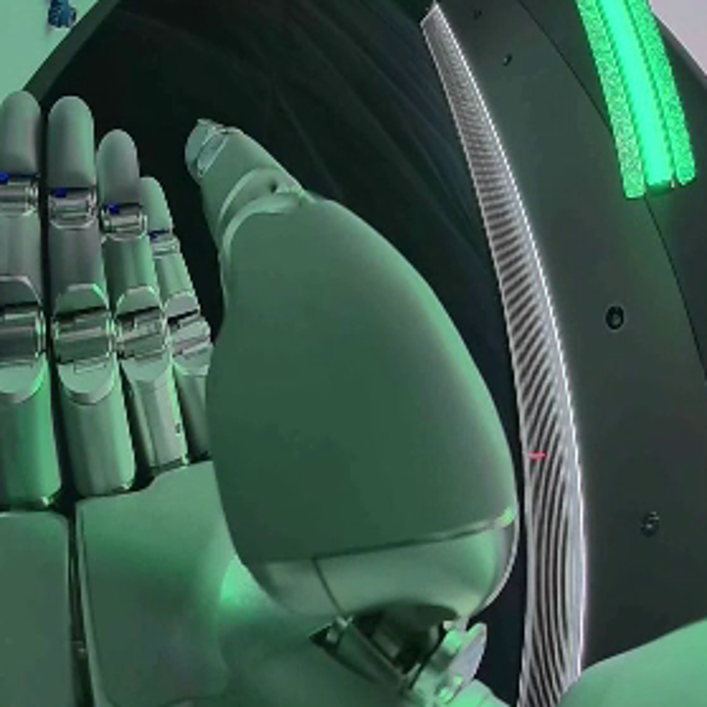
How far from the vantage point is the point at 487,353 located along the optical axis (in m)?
1.592

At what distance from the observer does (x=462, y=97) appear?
227.8 centimetres

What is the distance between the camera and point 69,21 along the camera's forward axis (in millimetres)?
143

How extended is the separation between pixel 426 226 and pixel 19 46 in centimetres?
140.8

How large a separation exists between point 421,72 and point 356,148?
1551 millimetres

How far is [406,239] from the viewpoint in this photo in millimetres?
1209

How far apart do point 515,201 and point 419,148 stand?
717 mm

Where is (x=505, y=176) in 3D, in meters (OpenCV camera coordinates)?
(0.991, -0.810, 1.951)

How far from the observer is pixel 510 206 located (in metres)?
1.917

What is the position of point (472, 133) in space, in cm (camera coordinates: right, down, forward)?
(91.2, -117.5, 218.5)

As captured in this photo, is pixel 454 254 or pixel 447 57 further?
pixel 447 57

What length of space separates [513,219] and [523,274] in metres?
0.285

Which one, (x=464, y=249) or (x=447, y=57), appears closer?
(x=464, y=249)

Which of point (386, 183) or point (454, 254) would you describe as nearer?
point (386, 183)

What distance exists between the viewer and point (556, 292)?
164.8 cm

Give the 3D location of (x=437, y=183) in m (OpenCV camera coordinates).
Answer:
(0.447, -0.652, 1.629)

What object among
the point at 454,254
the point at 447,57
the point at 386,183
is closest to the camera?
the point at 386,183

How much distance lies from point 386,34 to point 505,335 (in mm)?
1658

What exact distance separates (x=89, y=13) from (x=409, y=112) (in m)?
1.699

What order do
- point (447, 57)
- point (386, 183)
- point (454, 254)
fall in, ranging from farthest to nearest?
1. point (447, 57)
2. point (454, 254)
3. point (386, 183)

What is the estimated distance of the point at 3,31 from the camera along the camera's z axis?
9.0 cm

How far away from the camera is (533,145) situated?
1.782 metres

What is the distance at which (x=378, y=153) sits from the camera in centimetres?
122.1
